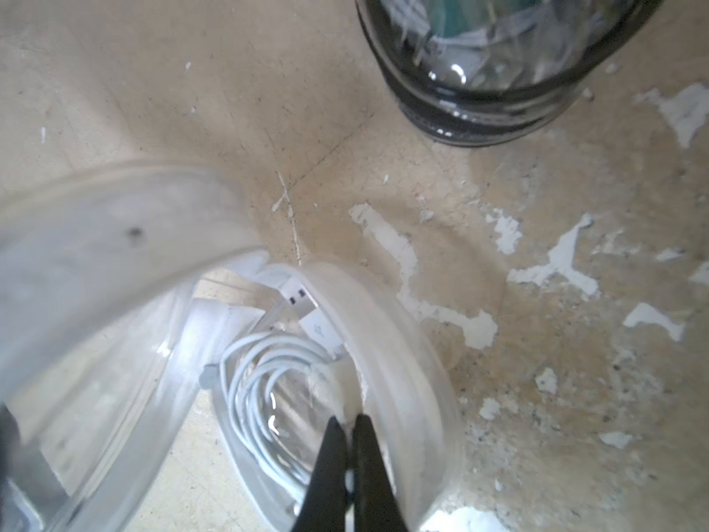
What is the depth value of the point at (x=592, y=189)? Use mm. 104 mm
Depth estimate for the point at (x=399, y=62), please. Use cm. 8.4 cm
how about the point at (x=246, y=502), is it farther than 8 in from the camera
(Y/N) N
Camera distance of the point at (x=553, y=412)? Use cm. 10.8 cm
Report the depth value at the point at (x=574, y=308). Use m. 0.106 m
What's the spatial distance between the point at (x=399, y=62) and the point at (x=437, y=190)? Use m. 0.045 m
